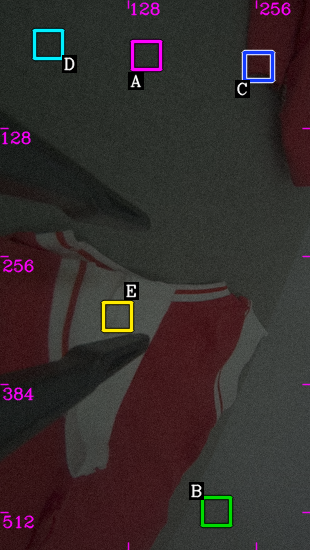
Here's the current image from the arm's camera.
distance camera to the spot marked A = 0.13 m
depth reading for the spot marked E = 0.16 m
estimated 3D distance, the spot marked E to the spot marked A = 0.14 m
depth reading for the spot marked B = 0.66 m
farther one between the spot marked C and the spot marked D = the spot marked C
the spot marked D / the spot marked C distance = 0.13 m
